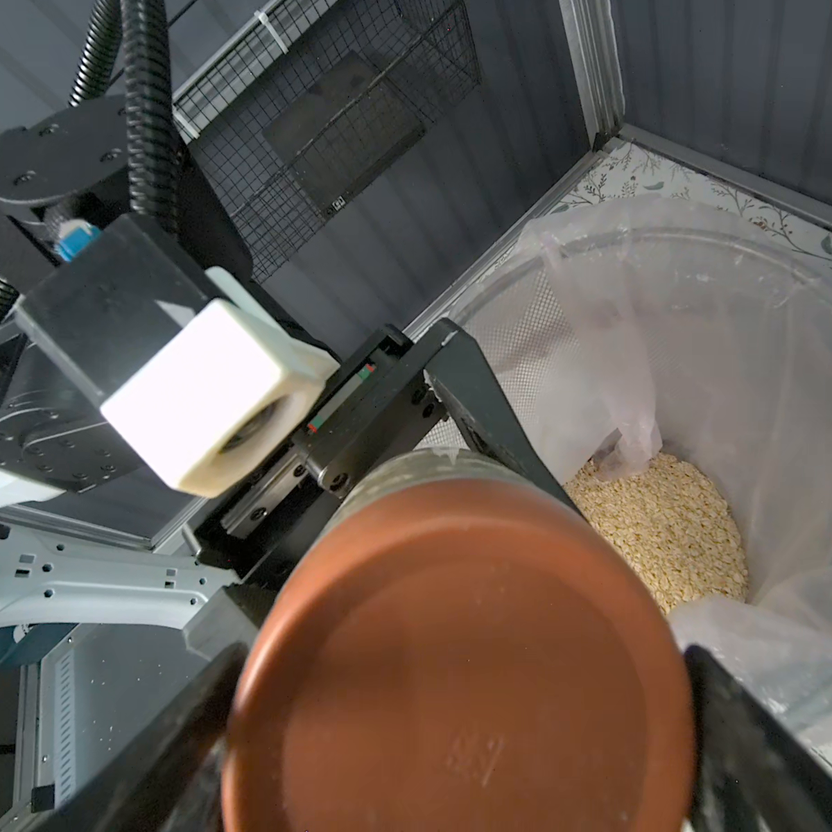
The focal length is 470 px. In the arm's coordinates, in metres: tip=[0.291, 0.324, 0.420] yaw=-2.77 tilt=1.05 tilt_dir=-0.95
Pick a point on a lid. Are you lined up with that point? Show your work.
Lid: at (466, 688)
Spot straight below the gripper: (475, 674)
Offset right in the picture ≈ 0.008 m
Offset up in the picture ≈ -0.003 m
Picture right, in the arm's axes = (cos(yaw), sin(yaw)) = (cos(-2.77), sin(-2.77)) = (-0.932, -0.363)
Picture up, in the arm's axes = (-sin(yaw), cos(yaw)) = (0.363, -0.932)
Move = offset right * picture right + offset up * picture up = 0.008 * (-0.932, -0.363) + (-0.003) * (0.363, -0.932) = (-0.009, 0.000) m
New position = tip + move = (0.291, 0.324) + (-0.009, 0.000) = (0.282, 0.324) m
Length of the move = sqrt((-0.009)^2 + 0.000^2) = 0.009 m
Lined up (within 0.02 m)? 0.009 < 0.02, so yes
